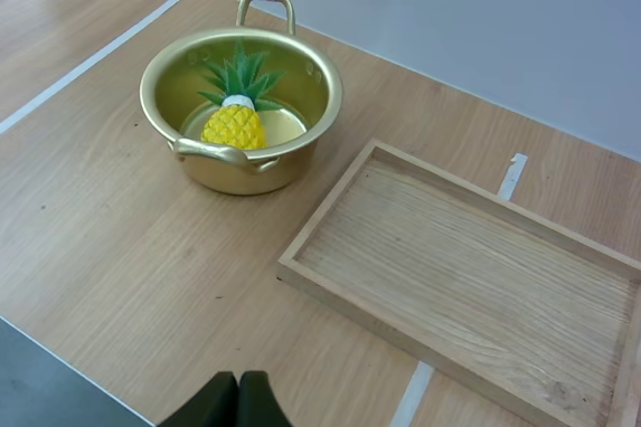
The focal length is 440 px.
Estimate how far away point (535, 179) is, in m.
0.412
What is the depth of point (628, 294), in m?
0.342
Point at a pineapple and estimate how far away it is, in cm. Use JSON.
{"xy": [235, 125], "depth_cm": 35.2}
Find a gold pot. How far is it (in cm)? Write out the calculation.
Pixel: (310, 89)
Edges: (199, 32), (299, 175)
Size in the image = √((299 - 199)² + (175 - 32)²) = 174 px
Physical size ≈ 15.7 cm
Distance from the camera = focal length × physical size / size in the image = 440 × 15.7 / 174 = 39.7 cm
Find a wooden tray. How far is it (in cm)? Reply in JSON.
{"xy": [521, 307], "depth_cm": 33.4}
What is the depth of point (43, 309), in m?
0.326
